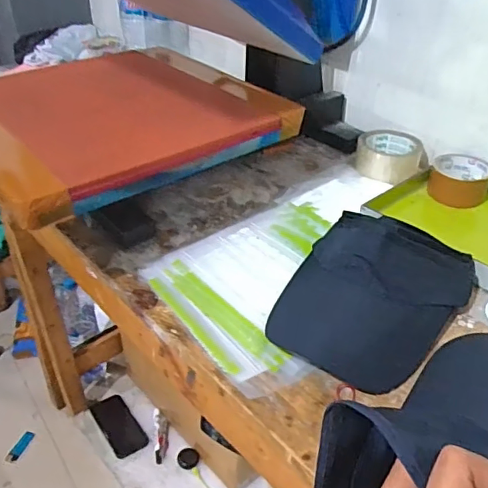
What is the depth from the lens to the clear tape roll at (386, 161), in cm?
85.6
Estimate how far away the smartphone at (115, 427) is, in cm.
125.8
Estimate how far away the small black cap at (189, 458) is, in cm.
119.4
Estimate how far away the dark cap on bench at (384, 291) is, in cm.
56.4
